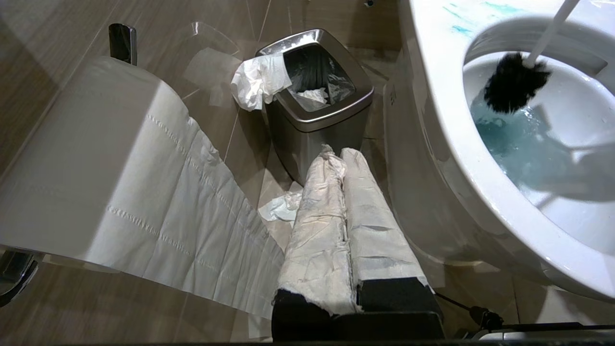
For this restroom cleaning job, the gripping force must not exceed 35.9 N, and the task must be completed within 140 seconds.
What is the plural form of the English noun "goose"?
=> Geese
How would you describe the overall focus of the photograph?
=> Reasonably sharp
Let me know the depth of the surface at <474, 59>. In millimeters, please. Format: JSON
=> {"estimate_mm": 524}
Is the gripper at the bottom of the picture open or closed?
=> The gripper is closed.
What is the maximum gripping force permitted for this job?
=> 35.9 N
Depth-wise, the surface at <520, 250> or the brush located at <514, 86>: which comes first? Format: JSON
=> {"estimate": "surface at <520, 250>"}
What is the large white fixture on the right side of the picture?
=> It is a toilet.
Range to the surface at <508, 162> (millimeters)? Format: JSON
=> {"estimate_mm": 572}
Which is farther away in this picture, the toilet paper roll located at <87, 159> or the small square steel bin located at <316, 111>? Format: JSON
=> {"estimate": "small square steel bin"}
